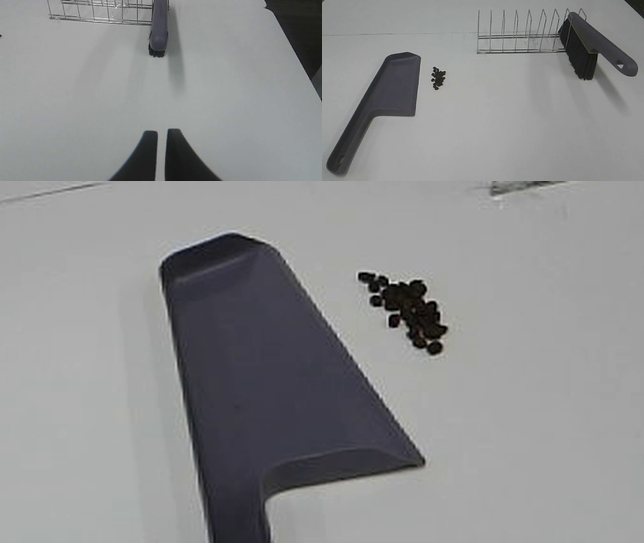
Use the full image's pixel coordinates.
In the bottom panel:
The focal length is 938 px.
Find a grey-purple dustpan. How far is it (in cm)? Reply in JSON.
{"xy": [273, 418], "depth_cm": 52.1}
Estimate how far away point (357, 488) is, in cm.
48.8
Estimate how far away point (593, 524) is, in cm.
46.2
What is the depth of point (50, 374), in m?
0.57
